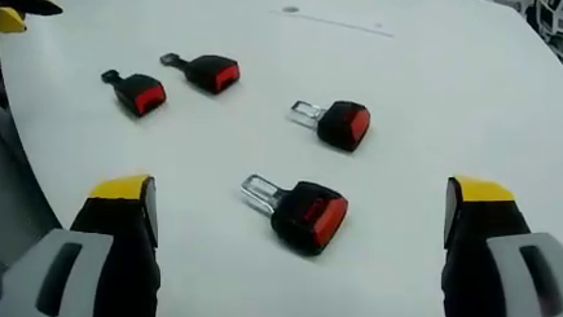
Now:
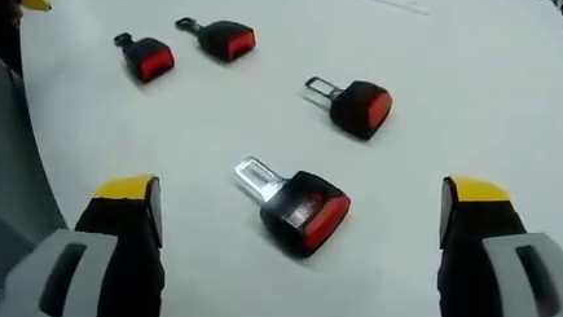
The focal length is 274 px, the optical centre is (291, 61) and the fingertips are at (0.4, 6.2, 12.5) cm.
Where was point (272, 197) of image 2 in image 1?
[278, 207]
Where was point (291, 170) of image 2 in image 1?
[292, 182]
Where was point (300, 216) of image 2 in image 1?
[308, 218]
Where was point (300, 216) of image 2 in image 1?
[307, 218]
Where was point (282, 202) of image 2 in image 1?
[289, 209]
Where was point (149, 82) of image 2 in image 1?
[144, 115]
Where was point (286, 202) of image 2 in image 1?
[293, 208]
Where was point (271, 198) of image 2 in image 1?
[277, 208]
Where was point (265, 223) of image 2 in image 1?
[275, 229]
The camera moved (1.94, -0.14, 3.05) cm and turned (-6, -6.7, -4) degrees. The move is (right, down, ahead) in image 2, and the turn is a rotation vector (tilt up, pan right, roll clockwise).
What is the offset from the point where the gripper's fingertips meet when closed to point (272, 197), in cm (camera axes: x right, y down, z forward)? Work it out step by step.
In image 1: (278, 207)
Lens distortion: noticeable, but triangulation still works here
Without the rotation = (278, 207) rotated by (6, 6.7, 4) degrees = (301, 172)
Disparity in x = 301 - 272 = 29 px
Pixels from centre = 301 - 291 = 10 px
Depth = (focal length · move right - pixels from centre · move ahead) / disparity = (274 · 1.94 - 10 · 3.05) / 29 = (531.56 - 30.5) / 29 = 501.06 / 29 = 17.3 cm
Right of the camera ≈ -1.3 cm
Down from the camera ≈ 9.4 cm
From the fingertips = (right, down, depth) - fingertips = (-1.3, 9.4, 17.3) - (0.4, 6.2, 12.5) = (-1.7, 3.2, 4.8) cm
Between the fingers? no
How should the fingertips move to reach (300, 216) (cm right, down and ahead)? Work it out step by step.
In image 1: (308, 218)
Lens distortion: too large to triangulate
Depth by eye ≈ 15.1 cm
Right of the camera ≈ 0.6 cm
Down from the camera ≈ 9.7 cm
From the fingertips = (right, down, depth) - fingertips = (0.6, 9.7, 15.1) - (0.4, 6.2, 12.5) = (0.2, 3.5, 2.6) cm
Between the fingers? no
